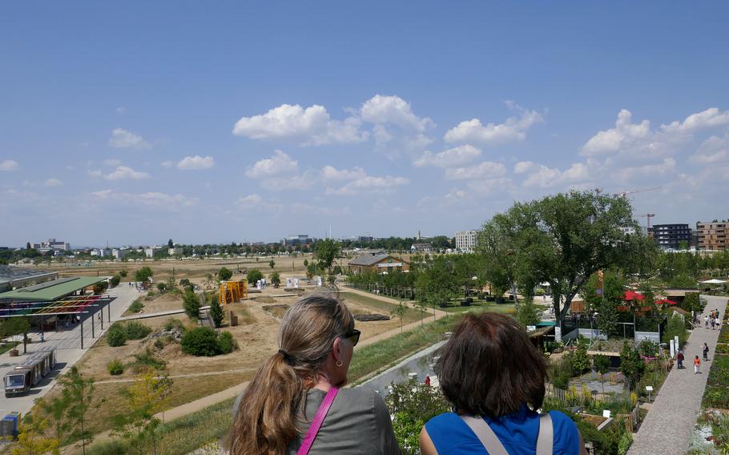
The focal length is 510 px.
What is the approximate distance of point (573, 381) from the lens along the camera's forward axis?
20672 millimetres

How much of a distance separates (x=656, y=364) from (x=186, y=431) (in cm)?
1896

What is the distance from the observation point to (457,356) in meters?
2.22

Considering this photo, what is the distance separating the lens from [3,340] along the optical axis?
3102 cm

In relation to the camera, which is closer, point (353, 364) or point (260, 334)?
point (353, 364)

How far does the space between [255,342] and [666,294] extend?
30474mm

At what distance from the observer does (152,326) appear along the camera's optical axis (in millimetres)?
36344

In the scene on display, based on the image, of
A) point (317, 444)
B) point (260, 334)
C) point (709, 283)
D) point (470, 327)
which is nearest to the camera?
point (317, 444)

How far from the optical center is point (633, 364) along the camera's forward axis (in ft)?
60.4

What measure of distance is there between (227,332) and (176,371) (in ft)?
19.5

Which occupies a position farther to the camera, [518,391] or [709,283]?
[709,283]

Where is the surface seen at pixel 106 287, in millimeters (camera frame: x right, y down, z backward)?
(-29806, 6978, -59188)

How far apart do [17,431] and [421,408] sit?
11464 mm

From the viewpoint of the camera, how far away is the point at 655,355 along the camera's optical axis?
75.4 feet

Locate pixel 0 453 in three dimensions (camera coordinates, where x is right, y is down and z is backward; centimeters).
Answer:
(-986, 613, -1390)

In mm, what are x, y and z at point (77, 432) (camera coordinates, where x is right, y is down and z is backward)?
(-7487, 5357, -13375)

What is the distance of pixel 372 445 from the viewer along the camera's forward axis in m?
1.90

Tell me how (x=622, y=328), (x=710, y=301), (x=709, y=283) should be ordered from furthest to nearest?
(x=709, y=283)
(x=710, y=301)
(x=622, y=328)

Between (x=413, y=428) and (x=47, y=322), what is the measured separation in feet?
125

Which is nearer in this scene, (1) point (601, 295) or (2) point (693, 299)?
(1) point (601, 295)

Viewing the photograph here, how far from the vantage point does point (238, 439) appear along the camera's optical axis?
2006 millimetres

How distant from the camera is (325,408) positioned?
1915 millimetres

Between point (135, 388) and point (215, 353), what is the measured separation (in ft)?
55.7
